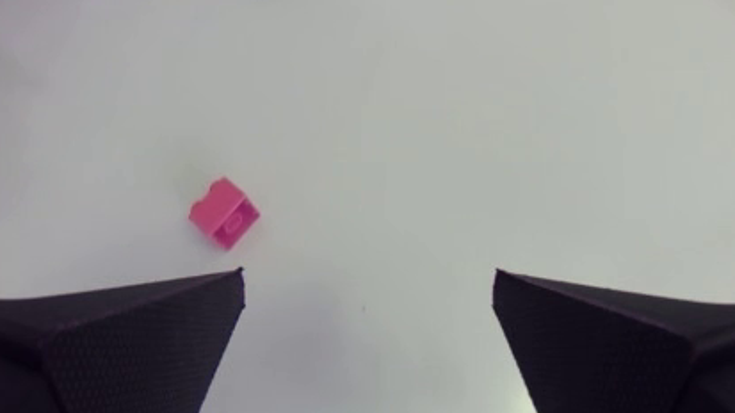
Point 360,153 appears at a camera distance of 25.5 centimetres.
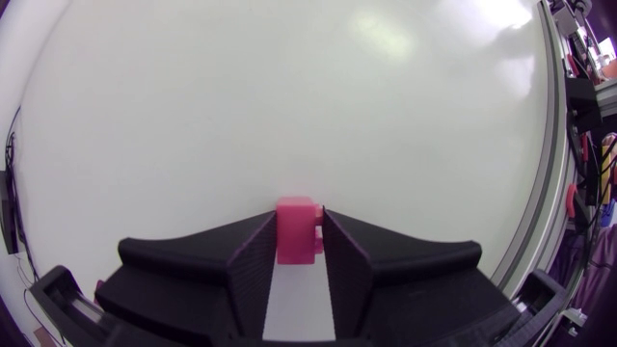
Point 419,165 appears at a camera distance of 13.8 centimetres.
